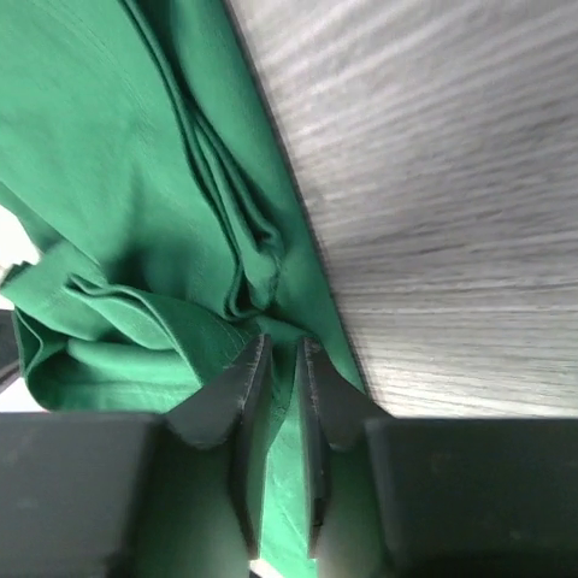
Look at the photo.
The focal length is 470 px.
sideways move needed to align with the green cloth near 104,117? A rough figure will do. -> Left 6 cm.
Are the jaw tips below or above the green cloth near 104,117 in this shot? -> Below.
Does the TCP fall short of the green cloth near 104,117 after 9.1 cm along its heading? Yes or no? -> No.
